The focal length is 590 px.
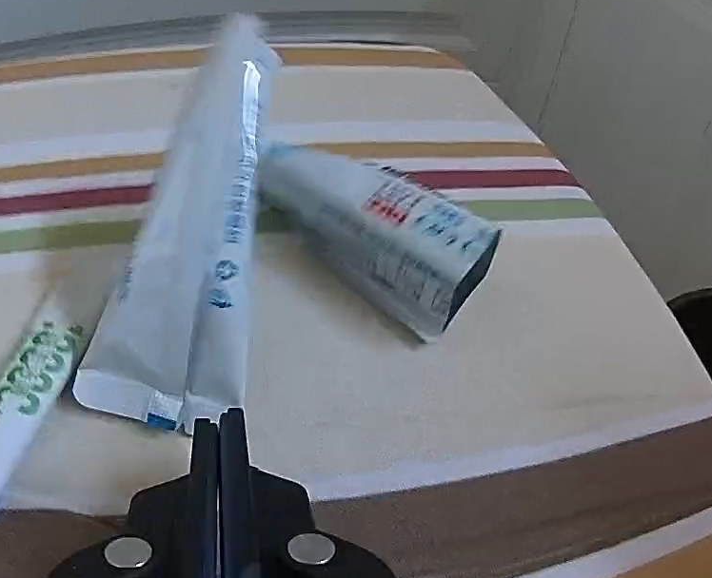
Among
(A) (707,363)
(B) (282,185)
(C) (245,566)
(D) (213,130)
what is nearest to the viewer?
(C) (245,566)

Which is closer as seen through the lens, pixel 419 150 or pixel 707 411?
pixel 707 411

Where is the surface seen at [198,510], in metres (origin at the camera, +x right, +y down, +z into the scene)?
(-0.023, 0.035, 0.084)

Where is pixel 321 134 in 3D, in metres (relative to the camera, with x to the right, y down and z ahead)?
(-0.013, -0.064, 0.238)

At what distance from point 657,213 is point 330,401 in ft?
1.882

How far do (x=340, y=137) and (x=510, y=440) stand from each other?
0.143 metres

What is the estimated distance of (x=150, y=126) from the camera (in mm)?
226

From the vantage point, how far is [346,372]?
0.159 meters

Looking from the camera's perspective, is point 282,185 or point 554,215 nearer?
point 282,185

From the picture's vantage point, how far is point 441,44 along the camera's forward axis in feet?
2.251

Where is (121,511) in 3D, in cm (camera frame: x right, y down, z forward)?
(-5.2, 5.2, 12.0)

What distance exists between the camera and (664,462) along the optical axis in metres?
0.155

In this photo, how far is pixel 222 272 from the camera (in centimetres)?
13.4

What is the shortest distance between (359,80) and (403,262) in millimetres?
152

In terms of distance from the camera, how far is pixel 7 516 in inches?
4.38

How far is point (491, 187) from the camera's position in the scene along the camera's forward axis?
0.757 feet

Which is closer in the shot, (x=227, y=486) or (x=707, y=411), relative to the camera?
(x=227, y=486)

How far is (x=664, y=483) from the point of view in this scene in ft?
0.492

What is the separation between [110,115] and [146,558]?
209 millimetres

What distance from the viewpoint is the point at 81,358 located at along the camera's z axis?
0.461 feet

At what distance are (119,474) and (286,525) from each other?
0.198ft

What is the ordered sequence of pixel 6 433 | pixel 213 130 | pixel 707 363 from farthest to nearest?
1. pixel 707 363
2. pixel 213 130
3. pixel 6 433
